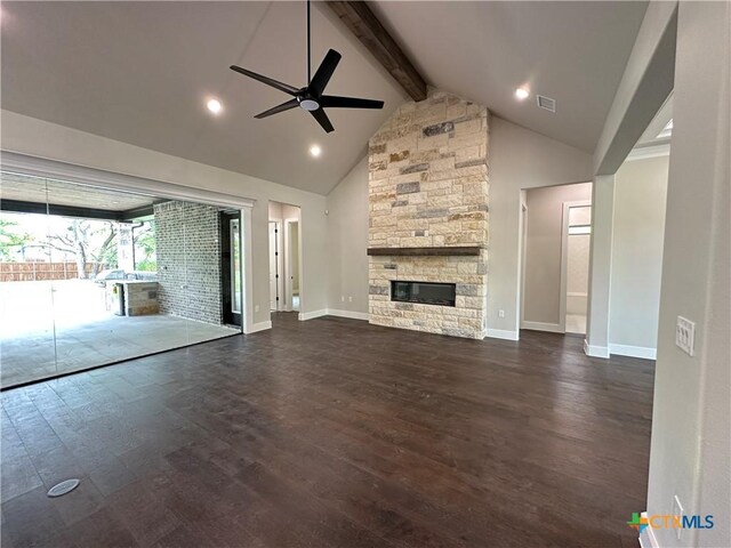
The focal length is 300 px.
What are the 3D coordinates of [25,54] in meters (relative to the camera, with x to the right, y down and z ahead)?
(-3.16, -2.05, 2.76)

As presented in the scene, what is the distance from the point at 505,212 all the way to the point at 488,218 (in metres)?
0.28

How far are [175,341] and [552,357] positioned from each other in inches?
226

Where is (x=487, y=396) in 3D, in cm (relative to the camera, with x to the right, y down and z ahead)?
(123, 124, 300)

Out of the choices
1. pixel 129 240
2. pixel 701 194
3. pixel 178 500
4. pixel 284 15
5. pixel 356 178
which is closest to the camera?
pixel 701 194

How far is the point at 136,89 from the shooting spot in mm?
3402

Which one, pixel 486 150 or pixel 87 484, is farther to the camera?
pixel 486 150

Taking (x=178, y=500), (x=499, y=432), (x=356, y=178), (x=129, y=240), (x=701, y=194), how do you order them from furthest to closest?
(x=356, y=178)
(x=129, y=240)
(x=499, y=432)
(x=178, y=500)
(x=701, y=194)

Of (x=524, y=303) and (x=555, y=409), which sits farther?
(x=524, y=303)

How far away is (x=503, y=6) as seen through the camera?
2.58 m

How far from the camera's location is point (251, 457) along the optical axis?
2107 mm

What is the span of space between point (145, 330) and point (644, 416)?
653 centimetres

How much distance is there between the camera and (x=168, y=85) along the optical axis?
138 inches

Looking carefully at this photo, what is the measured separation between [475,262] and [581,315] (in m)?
3.96

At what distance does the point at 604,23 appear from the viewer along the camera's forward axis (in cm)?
219

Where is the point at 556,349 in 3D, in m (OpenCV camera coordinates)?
(2.90, 1.15, 4.48)

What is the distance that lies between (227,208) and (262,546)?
5069 mm

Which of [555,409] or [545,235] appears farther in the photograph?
[545,235]

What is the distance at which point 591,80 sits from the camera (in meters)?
2.80

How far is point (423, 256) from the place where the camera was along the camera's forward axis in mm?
5578

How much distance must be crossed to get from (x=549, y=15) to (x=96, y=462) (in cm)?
478

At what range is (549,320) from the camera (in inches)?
220

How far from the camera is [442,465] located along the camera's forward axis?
2.01m
